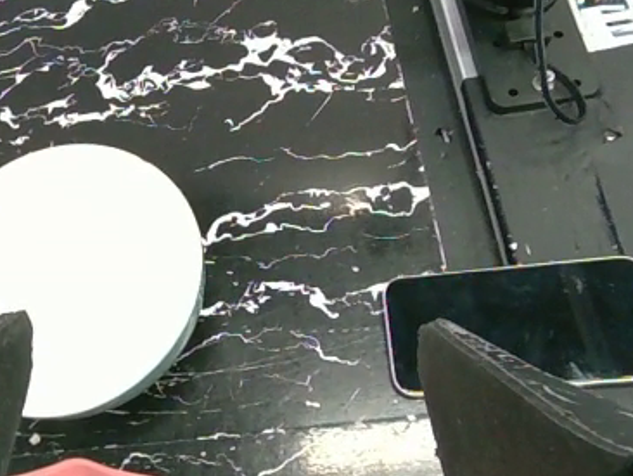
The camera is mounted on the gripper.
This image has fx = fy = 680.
The distance from the fingertips to the black smartphone is 29.8 centimeters.
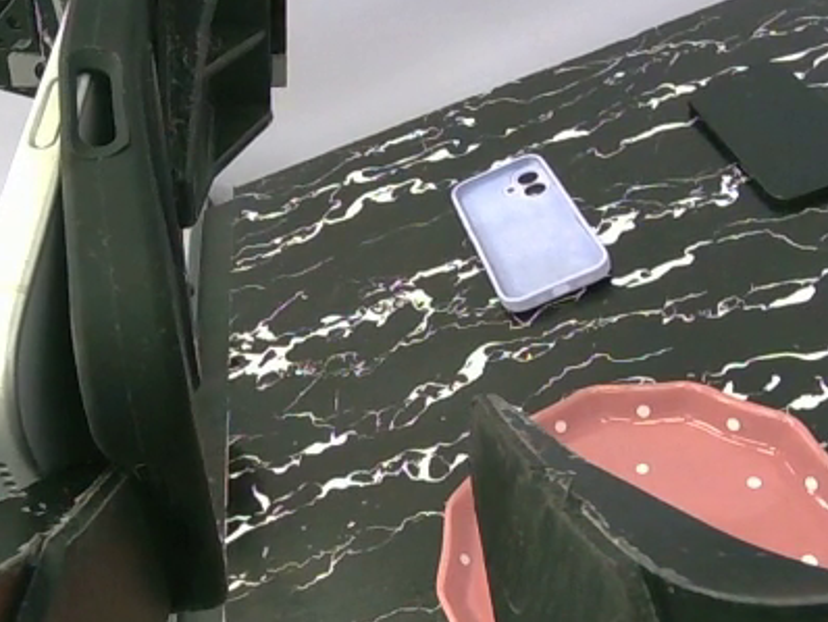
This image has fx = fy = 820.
The distance from the fingertips to the phone case at pixel (539, 250) is 44.1 centimeters.
